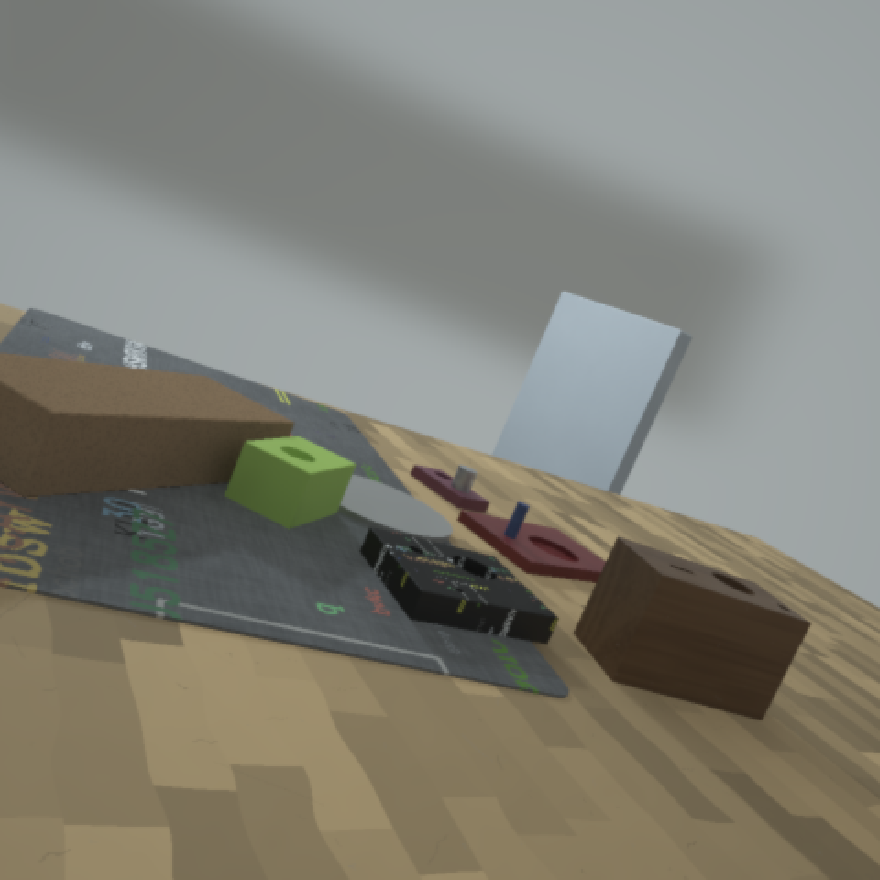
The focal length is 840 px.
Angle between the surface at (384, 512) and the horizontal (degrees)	0
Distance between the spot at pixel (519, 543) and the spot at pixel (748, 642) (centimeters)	18
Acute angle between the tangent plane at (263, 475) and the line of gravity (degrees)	0
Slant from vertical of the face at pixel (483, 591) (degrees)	90
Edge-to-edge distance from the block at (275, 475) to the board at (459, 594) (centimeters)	3
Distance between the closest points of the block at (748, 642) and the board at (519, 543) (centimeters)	8
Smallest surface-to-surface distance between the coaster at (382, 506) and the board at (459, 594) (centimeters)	4
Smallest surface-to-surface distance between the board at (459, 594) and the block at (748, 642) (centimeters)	3
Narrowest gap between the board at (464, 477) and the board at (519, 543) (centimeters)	3
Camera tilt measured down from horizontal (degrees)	9
